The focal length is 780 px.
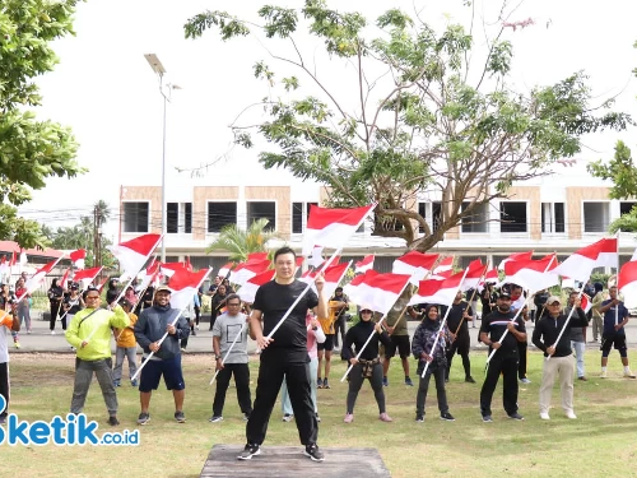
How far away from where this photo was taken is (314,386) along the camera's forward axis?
10.4m

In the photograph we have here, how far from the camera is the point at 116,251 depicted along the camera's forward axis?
1107 centimetres

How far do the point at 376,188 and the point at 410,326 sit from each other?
16.4 m

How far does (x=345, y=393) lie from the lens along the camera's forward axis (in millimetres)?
13412

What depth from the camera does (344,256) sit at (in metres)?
51.0

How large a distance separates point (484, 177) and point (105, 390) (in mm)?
8305

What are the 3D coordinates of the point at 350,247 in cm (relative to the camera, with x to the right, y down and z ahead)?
(209, 57, 5018)

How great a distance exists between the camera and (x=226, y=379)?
417 inches

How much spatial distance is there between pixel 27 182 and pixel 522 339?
24.5 ft

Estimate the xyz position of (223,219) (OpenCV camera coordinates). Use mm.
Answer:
(-6256, -1260, 51097)

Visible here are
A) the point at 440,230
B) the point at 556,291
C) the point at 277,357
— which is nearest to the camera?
the point at 277,357

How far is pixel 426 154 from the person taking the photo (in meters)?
14.2

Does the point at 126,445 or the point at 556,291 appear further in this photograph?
the point at 556,291

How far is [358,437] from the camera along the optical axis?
9.88 metres

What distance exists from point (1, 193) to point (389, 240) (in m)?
35.2

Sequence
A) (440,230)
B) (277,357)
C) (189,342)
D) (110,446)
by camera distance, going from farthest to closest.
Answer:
1. (189,342)
2. (440,230)
3. (110,446)
4. (277,357)

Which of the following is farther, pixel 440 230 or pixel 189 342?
pixel 189 342

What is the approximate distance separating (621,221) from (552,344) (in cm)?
2739

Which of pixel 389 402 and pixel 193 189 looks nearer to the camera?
pixel 389 402

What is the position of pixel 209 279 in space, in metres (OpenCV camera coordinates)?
(-6.59, 2.47, 46.90)

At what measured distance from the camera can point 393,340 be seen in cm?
1430

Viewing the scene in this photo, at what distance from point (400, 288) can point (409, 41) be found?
462 cm

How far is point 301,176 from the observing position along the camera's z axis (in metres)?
14.8
